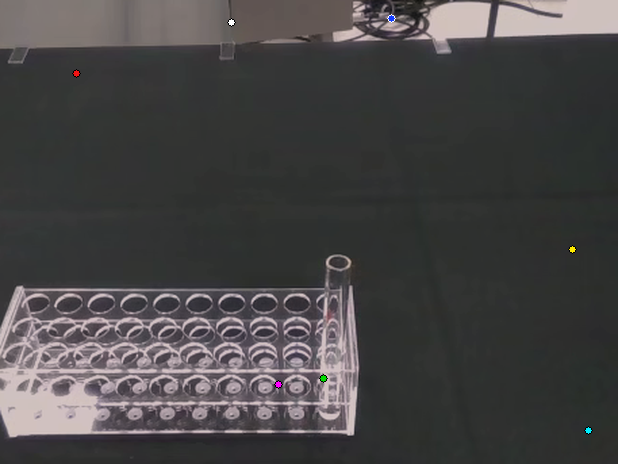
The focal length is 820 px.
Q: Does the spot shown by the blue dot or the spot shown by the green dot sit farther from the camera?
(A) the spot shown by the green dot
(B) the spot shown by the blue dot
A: B
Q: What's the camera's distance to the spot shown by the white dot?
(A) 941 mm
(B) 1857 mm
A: B
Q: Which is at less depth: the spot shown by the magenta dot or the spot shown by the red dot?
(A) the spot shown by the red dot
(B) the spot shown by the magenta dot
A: B
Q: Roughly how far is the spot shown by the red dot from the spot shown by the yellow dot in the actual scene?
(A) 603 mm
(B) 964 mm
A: A
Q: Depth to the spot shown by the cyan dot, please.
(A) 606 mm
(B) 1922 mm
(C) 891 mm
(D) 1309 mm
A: A
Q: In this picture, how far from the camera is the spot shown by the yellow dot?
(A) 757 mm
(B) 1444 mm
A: A
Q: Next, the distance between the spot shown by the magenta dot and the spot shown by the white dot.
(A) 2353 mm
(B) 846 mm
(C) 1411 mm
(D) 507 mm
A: C
